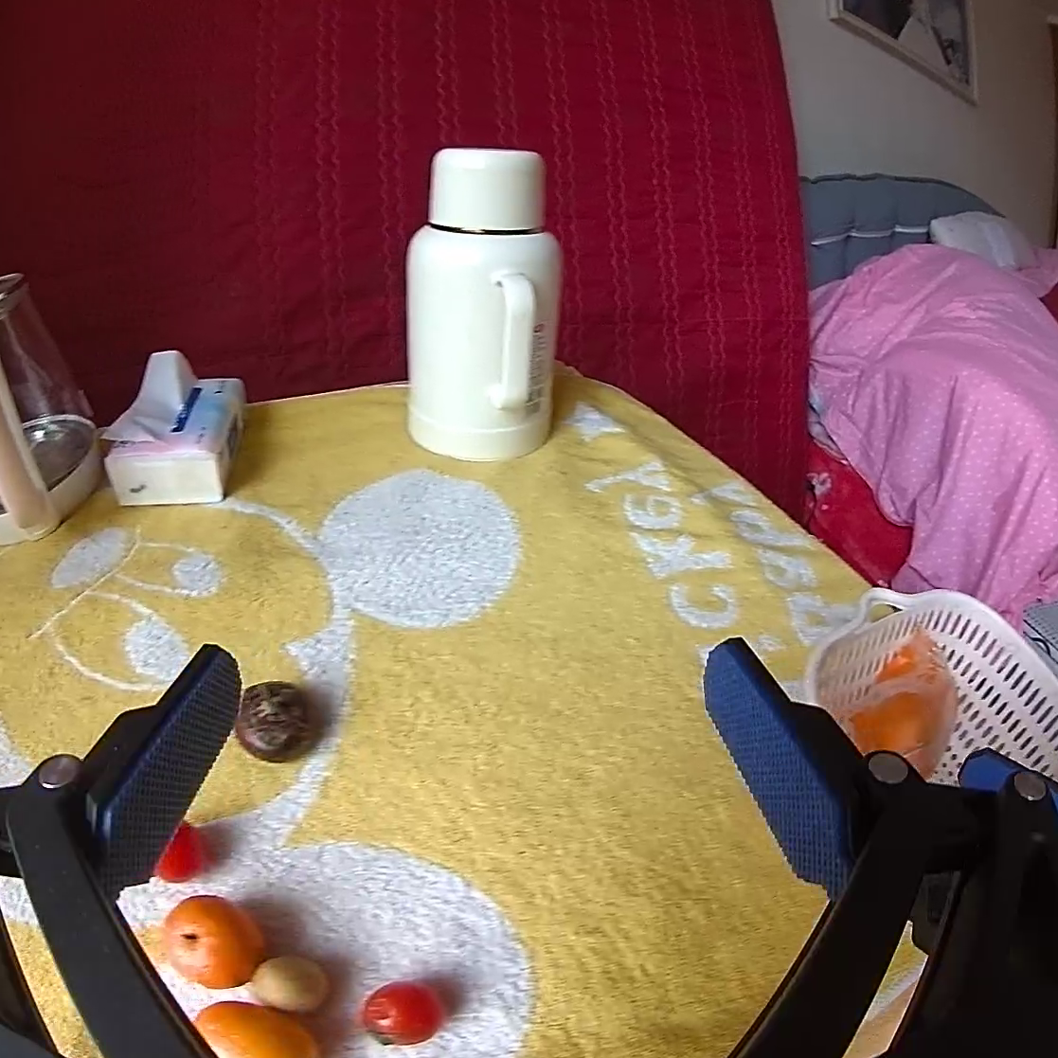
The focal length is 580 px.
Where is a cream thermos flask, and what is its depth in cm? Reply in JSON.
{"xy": [483, 312], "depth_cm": 41.3}
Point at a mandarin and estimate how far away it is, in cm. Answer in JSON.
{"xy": [213, 941], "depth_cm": 14.2}
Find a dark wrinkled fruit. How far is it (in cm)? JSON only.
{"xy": [277, 721], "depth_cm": 24.2}
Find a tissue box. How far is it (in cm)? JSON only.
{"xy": [175, 444], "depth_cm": 39.5}
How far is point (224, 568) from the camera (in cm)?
34.5
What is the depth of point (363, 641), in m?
0.31
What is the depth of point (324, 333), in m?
0.91
